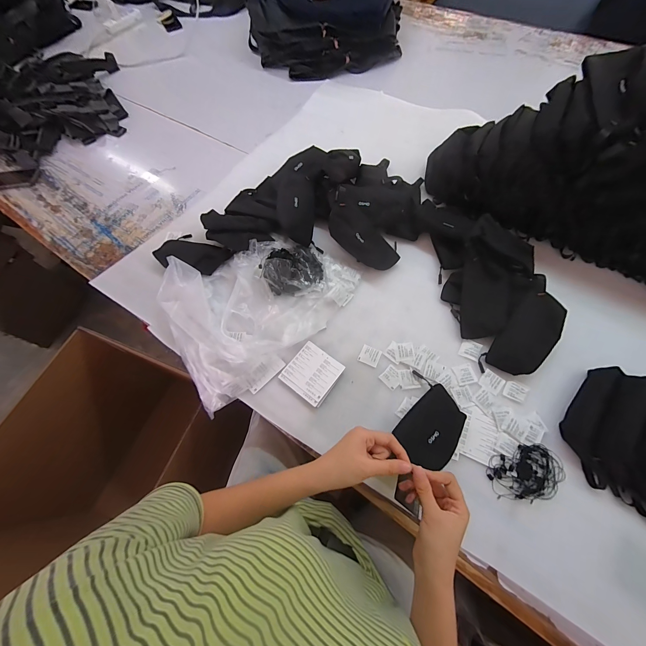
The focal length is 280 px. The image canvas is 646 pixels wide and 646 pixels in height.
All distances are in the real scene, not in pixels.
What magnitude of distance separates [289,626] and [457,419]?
0.420 meters

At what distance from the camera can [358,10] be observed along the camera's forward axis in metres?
1.033

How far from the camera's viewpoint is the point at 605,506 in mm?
474

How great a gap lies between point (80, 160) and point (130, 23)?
3.149 feet

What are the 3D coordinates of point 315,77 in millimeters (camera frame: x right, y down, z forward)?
(-30, -936, 1082)

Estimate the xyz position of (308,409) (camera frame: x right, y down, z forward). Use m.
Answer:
(-0.029, 0.172, 0.562)

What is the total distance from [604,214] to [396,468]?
0.689 meters

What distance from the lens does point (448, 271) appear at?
0.684 meters

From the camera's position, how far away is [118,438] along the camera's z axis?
1.078m

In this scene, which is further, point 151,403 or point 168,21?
point 168,21

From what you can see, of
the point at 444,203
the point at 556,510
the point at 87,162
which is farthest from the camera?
the point at 87,162

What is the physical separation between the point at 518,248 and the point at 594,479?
1.540ft

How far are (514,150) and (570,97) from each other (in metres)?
0.119

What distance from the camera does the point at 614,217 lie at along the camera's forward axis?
0.594 meters

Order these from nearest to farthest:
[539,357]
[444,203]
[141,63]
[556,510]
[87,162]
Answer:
[556,510] → [539,357] → [444,203] → [87,162] → [141,63]

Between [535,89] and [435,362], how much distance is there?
3.244 ft

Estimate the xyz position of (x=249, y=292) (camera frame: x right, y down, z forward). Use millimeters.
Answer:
(-157, -66, 607)

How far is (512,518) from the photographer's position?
0.478m

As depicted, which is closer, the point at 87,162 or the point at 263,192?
the point at 263,192

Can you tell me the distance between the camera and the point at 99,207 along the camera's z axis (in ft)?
2.864

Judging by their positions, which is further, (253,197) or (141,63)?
(141,63)

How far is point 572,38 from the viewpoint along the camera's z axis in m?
1.137

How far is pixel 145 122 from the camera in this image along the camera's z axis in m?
1.049
